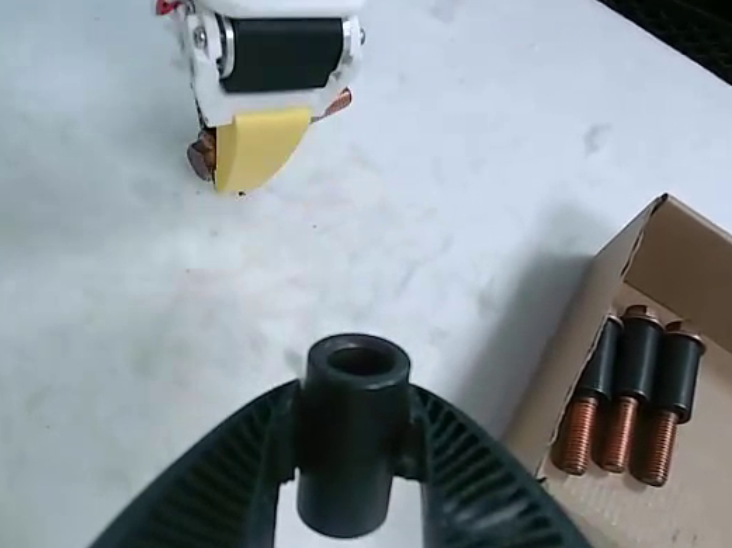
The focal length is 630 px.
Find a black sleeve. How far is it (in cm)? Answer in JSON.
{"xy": [350, 429], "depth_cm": 12.1}
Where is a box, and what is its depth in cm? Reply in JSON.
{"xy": [713, 264], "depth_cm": 26.7}
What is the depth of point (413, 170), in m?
0.295
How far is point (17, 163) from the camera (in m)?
0.240
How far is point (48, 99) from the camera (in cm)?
25.8
